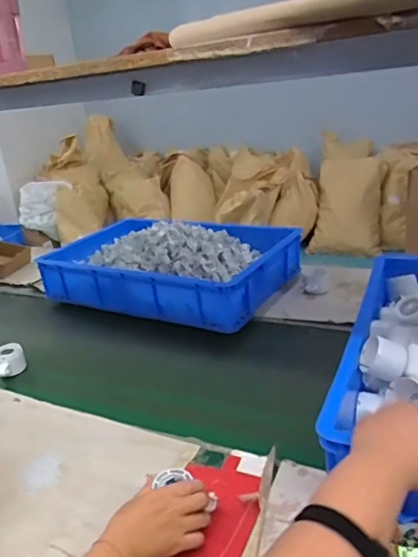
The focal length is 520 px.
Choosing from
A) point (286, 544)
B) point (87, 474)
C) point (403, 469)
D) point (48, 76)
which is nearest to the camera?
point (286, 544)

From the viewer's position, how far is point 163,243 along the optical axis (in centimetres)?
135.1

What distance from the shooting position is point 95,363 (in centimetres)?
114.8

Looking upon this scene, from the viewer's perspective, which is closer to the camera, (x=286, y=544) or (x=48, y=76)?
(x=286, y=544)

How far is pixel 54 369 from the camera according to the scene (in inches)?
44.44

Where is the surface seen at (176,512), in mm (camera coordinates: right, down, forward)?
(-41, 286, 644)

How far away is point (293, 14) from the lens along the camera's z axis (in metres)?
0.507

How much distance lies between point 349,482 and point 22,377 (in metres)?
0.810

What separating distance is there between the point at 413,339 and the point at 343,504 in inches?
16.11

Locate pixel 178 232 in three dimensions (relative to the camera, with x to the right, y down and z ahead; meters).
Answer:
(-0.081, -0.120, 1.373)

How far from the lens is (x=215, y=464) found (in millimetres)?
791

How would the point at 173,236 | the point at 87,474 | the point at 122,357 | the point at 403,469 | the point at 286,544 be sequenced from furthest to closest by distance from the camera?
the point at 173,236
the point at 122,357
the point at 87,474
the point at 403,469
the point at 286,544

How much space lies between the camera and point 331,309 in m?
1.209

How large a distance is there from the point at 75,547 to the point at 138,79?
23.72 inches

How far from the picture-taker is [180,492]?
67.3 cm

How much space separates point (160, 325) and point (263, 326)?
24.6 cm

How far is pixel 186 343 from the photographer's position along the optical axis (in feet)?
3.897

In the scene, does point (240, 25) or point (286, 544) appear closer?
point (286, 544)

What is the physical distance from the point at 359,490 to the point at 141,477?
395 millimetres

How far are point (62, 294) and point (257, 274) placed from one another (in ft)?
1.768

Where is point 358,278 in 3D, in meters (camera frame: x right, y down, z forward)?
(0.370, -0.001, 1.335)

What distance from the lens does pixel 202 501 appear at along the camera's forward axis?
0.655 m

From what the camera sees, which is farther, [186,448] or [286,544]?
[186,448]
